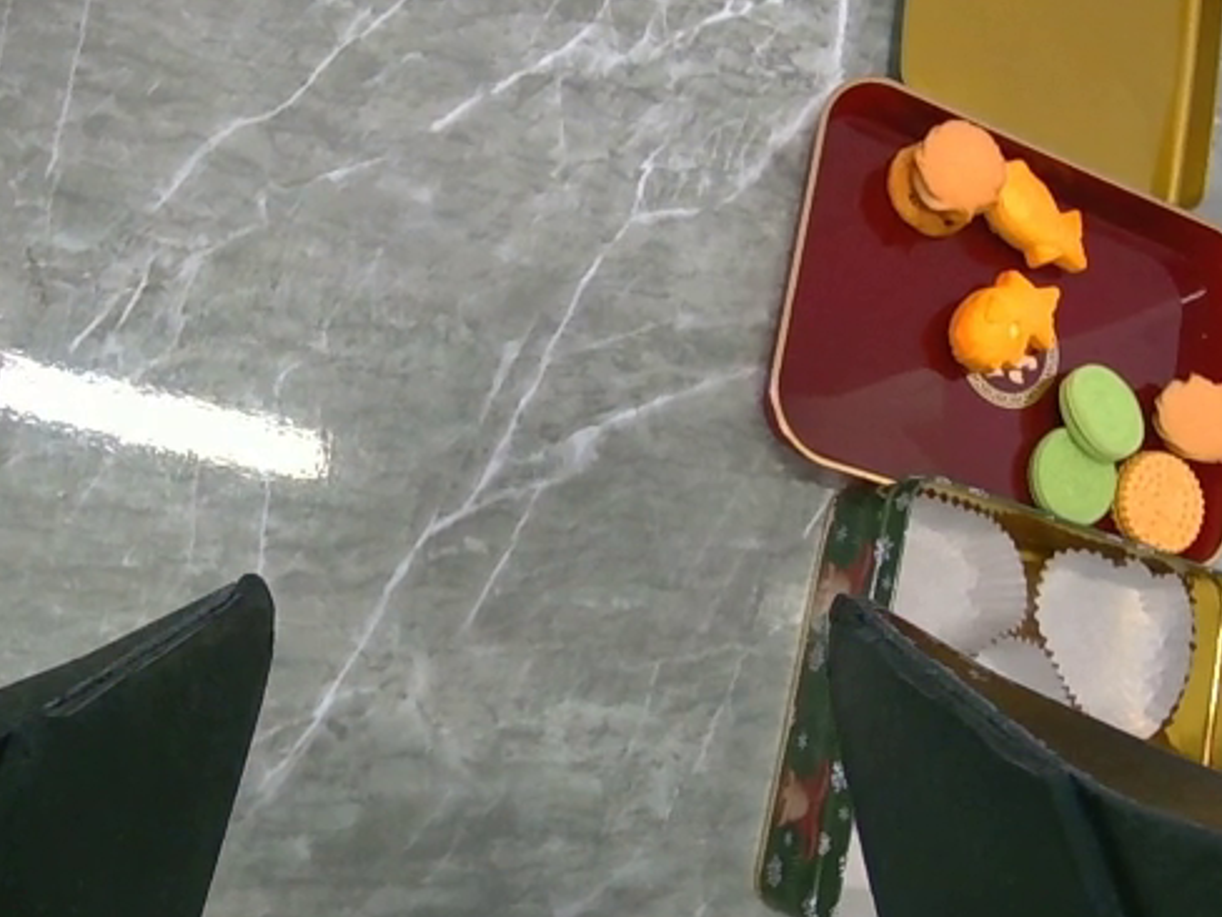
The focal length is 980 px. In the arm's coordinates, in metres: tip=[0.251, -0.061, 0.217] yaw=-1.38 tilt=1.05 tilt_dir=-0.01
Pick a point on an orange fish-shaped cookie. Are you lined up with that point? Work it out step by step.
Orange fish-shaped cookie: pixel (1025, 214)
Spot straight below the gripper: (374, 619)
Gap right in the picture ≈ 0.267 m
Gap up in the picture ≈ 0.179 m
Picture right, in the arm's axes = (cos(yaw), sin(yaw)) = (cos(-1.38), sin(-1.38)) = (0.190, -0.982)
Picture up, in the arm's axes = (-sin(yaw), cos(yaw)) = (0.982, 0.190)
Move = gap right × picture right + gap up × picture up = 0.267 × (0.190, -0.982) + 0.179 × (0.982, 0.190) = (0.227, -0.228) m
Goal = tip + move = (0.251, -0.061) + (0.227, -0.228) = (0.478, -0.289) m
Length of the move = √(0.227² + (-0.228)²) = 0.322 m
Lined up (within 0.02 m)? 0.322 ≥ 0.02, so no
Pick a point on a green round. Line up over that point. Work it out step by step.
Green round: pixel (1075, 487)
Spot straight below the gripper: (374, 619)
Gap right in the picture ≈ 0.297 m
Gap up in the picture ≈ 0.062 m
Picture right, in the arm's axes = (cos(yaw), sin(yaw)) = (cos(-1.38), sin(-1.38)) = (0.190, -0.982)
Picture up, in the arm's axes = (-sin(yaw), cos(yaw)) = (0.982, 0.190)
Move = gap right × picture right + gap up × picture up = 0.297 × (0.190, -0.982) + 0.062 × (0.982, 0.190) = (0.117, -0.280) m
Goal = tip + move = (0.251, -0.061) + (0.117, -0.280) = (0.368, -0.341) m
Length of the move = √(0.117² + (-0.280)²) = 0.303 m
Lined up already (within 0.02 m)? 0.303 ≥ 0.02, so no
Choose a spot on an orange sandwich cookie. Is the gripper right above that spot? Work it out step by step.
Orange sandwich cookie: pixel (1158, 507)
Spot straight below the gripper: (374, 619)
Gap right in the picture ≈ 0.342 m
Gap up in the picture ≈ 0.055 m
Picture right, in the arm's axes = (cos(yaw), sin(yaw)) = (cos(-1.38), sin(-1.38)) = (0.190, -0.982)
Picture up, in the arm's axes = (-sin(yaw), cos(yaw)) = (0.982, 0.190)
Move = gap right × picture right + gap up × picture up = 0.342 × (0.190, -0.982) + 0.055 × (0.982, 0.190) = (0.119, -0.325) m
Goal = tip + move = (0.251, -0.061) + (0.119, -0.325) = (0.370, -0.386) m
Length of the move = √(0.119² + (-0.325)²) = 0.346 m
Lined up (within 0.02 m)? 0.346 ≥ 0.02, so no
